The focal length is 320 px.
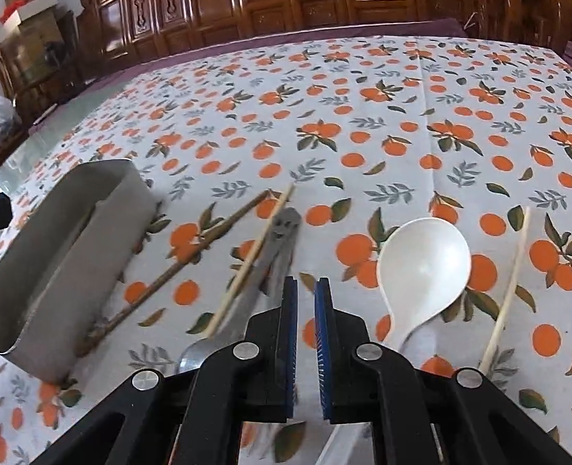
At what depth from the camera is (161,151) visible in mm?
380

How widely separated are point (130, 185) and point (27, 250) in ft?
0.479

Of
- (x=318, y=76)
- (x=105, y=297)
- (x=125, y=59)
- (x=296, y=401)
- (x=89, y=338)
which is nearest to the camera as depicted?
(x=296, y=401)

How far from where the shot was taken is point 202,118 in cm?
41.7

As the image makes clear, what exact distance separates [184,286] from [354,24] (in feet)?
3.899

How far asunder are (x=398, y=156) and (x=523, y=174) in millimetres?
117

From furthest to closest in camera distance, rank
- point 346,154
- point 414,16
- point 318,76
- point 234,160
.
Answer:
point 414,16, point 318,76, point 234,160, point 346,154

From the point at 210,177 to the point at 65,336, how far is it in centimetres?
20.3

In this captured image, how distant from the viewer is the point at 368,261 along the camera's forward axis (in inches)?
8.15

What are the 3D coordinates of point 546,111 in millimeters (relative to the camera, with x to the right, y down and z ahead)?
(309, -139, 269)

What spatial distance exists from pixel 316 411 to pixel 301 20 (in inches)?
51.72

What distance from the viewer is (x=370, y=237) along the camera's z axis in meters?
0.220

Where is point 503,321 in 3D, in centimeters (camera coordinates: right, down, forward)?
(12.5, 5.5, 15.1)

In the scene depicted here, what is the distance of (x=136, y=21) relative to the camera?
1300mm

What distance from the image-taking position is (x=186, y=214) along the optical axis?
11.10 inches

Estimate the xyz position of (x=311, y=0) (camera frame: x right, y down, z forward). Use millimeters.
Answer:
(88, -899, 1014)

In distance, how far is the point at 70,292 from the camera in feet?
0.654

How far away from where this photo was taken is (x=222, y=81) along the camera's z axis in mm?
505

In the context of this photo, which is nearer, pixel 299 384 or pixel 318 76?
pixel 299 384

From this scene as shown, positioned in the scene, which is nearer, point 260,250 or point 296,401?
point 296,401

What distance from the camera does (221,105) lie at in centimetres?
43.3

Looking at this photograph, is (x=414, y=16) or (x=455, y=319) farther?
(x=414, y=16)

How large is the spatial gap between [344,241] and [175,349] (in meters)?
0.137
